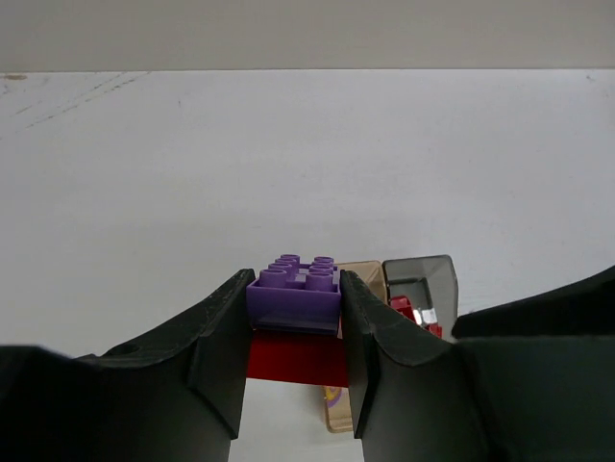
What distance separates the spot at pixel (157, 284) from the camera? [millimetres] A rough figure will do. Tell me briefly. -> Roughly 440mm.
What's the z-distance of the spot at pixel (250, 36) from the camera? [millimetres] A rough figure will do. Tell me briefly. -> Looks like 535mm.
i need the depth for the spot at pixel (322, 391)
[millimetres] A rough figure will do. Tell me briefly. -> Somewhere near 408mm.
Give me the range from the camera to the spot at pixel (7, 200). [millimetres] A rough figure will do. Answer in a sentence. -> I'd estimate 467mm.
